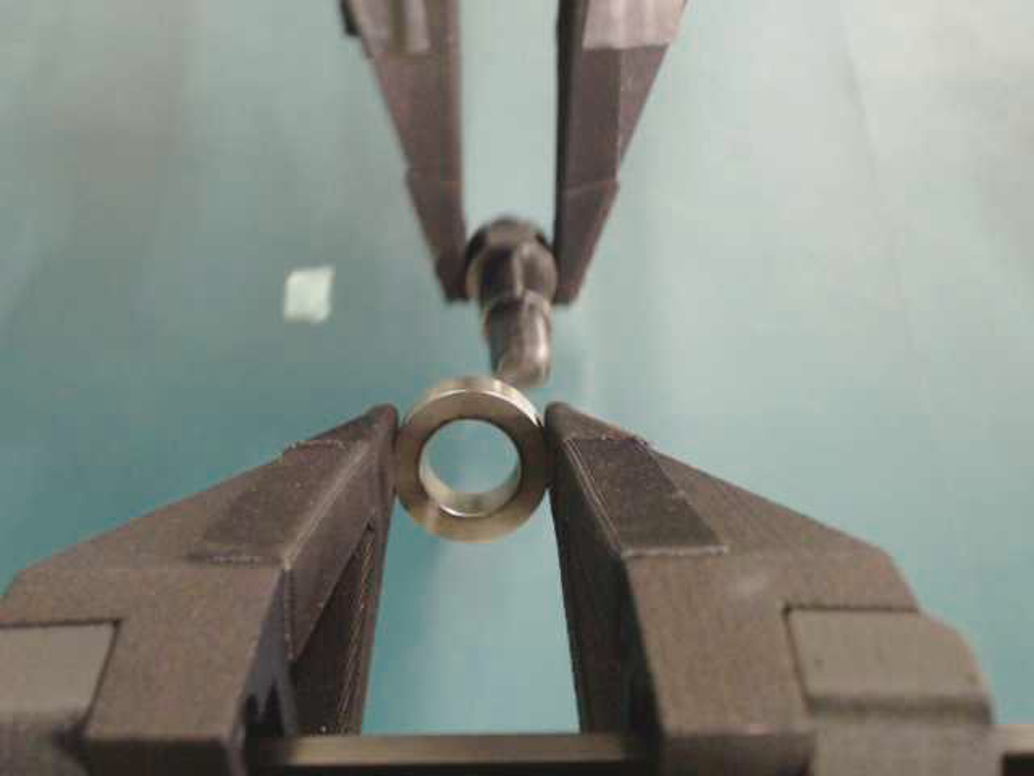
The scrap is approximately 1.4 cm in width.
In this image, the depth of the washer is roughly 27.4 cm.
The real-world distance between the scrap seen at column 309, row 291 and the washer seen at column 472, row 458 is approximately 6.8 cm.
